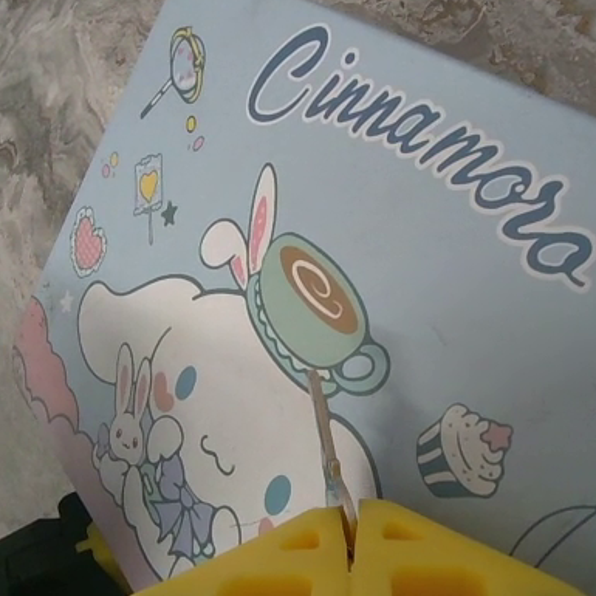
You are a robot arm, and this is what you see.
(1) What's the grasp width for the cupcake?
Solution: 0.5 inches
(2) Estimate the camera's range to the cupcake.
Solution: 3.6 inches
